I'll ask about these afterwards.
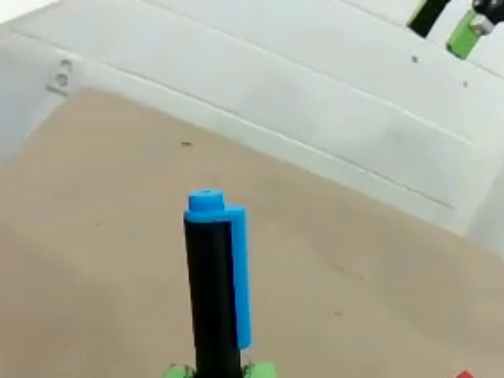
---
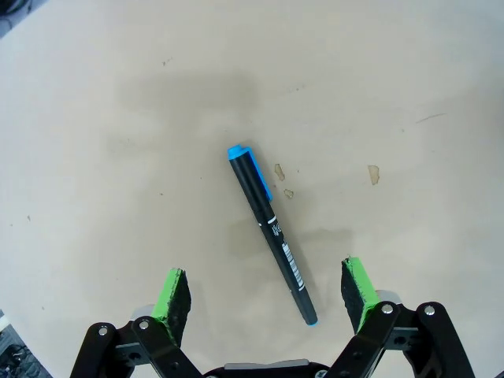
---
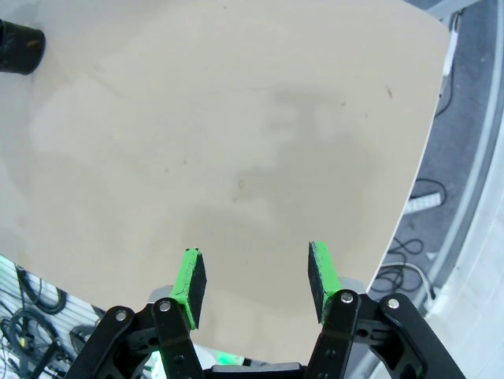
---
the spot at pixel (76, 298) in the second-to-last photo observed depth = 0.18 meters.
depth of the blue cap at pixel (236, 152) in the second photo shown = 0.15 meters.
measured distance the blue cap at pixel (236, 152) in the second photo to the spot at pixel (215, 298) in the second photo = 0.10 meters.
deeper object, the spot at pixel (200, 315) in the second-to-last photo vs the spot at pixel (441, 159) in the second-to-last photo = The spot at pixel (200, 315) in the second-to-last photo.
